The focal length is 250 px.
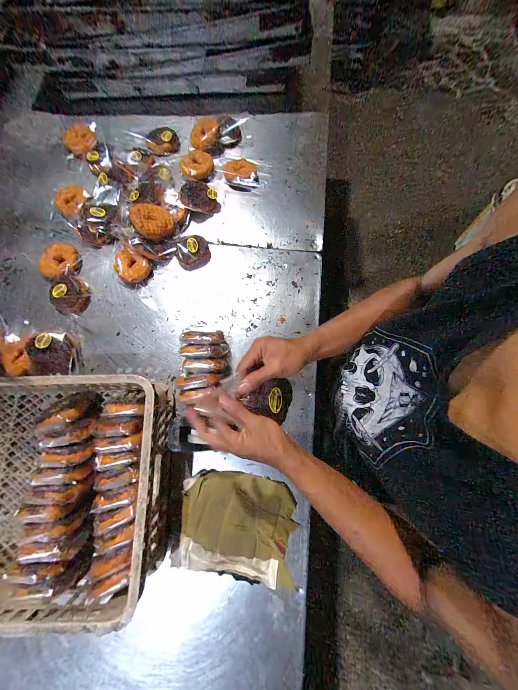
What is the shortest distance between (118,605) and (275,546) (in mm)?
296

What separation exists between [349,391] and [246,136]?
0.891 metres

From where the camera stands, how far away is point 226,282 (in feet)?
2.302

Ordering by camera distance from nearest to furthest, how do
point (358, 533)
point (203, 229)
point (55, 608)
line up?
point (358, 533) < point (55, 608) < point (203, 229)

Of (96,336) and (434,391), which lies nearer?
(434,391)

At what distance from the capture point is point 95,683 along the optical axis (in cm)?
48.0

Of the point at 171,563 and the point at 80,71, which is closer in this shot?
the point at 171,563

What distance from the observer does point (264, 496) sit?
0.561 meters

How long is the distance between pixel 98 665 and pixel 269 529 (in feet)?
1.350

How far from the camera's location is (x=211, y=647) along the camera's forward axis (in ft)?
1.632

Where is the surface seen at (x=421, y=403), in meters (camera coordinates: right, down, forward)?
(0.169, 0.061, 0.258)

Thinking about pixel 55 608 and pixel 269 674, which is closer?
pixel 55 608

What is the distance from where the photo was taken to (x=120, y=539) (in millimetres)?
461

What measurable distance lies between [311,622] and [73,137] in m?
1.371

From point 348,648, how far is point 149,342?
2.313 feet

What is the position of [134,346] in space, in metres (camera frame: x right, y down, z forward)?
(-0.326, 0.005, 0.650)

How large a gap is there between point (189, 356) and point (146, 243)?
1.146 ft

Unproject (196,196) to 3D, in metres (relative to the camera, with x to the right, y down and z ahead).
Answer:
(-0.180, -0.429, 0.716)

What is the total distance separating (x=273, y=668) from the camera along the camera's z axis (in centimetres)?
48.5

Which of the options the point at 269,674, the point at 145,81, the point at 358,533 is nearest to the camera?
the point at 358,533

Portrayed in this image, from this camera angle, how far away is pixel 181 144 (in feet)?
2.752

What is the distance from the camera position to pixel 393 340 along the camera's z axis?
1.039 feet

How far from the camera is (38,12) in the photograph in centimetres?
67.5
